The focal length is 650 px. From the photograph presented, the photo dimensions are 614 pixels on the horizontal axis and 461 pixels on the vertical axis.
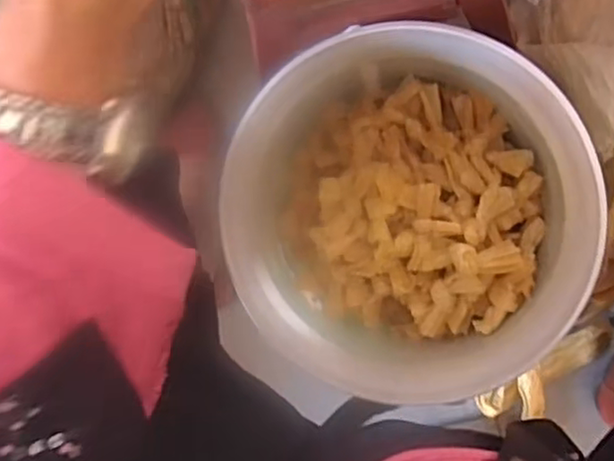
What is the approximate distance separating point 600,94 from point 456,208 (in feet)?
0.466

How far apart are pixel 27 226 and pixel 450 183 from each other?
400 millimetres

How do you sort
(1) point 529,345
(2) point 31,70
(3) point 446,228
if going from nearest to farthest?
(2) point 31,70, (1) point 529,345, (3) point 446,228

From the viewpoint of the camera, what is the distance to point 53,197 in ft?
0.734

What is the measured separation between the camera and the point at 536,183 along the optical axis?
0.543 metres

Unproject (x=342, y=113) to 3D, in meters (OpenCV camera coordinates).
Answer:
(0.033, -0.110, 0.594)

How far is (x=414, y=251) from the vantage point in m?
0.537

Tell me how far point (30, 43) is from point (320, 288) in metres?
0.429

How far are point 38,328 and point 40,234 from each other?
0.032 metres

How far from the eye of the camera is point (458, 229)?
514 mm

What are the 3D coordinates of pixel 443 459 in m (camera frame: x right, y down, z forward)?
(0.066, 0.110, 0.331)

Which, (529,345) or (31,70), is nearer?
(31,70)

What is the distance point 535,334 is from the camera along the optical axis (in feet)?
1.538

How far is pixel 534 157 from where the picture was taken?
53.7 cm

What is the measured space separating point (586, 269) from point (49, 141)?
1.166ft

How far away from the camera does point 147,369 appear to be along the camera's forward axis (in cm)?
27.8

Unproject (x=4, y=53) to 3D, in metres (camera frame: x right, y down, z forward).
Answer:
(-0.102, -0.060, 0.209)

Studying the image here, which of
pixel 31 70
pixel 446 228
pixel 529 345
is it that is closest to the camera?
pixel 31 70

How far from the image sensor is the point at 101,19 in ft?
0.705

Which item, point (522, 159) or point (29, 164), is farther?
point (522, 159)

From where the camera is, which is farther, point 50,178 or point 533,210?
point 533,210

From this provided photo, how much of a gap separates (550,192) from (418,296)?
13.8 centimetres

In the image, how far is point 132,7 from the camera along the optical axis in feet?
0.745
